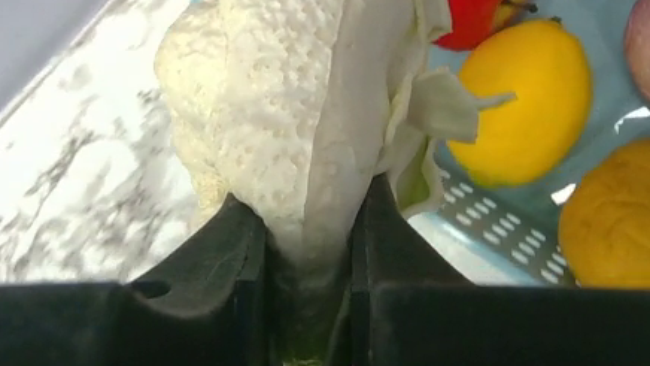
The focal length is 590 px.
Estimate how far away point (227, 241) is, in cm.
9.0
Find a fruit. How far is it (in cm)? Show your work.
Location: (532, 60)
Edges: (519, 24), (519, 183)
Apparent span = 183 − 24 = 159 px
Physical span ≈ 7.7 cm
Distance = focal length × physical span ÷ apparent span = 590 × 7.7 ÷ 159 = 28.6 cm
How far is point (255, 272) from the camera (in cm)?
8.1
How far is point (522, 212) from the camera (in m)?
0.33
